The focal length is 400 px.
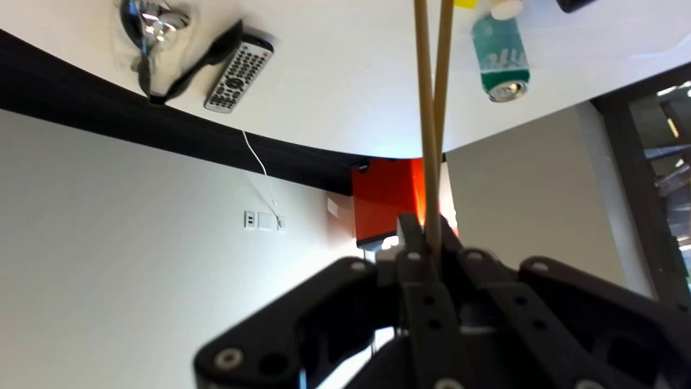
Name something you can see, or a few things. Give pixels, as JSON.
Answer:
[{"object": "thin tan sticks", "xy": [426, 108]}]

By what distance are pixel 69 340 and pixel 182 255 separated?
64.7cm

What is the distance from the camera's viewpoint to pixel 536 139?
1.918m

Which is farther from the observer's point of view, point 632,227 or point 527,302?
point 632,227

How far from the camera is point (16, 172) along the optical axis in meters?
1.697

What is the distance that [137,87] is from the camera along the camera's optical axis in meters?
0.665

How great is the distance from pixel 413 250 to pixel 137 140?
247.4 cm

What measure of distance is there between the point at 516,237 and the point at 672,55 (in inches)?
51.29

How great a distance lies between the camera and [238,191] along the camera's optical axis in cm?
261.8

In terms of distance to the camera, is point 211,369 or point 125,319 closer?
point 211,369

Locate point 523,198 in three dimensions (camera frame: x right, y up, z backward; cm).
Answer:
(82.9, -1.3, -188.2)

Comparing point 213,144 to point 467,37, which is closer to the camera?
point 467,37

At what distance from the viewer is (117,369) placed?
5.887ft

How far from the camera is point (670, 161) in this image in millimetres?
2184

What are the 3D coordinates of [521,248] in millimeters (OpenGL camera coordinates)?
(797, -245, -1833)

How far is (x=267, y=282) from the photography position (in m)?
2.621

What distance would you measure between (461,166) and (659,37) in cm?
152.1

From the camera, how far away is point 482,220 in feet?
6.483
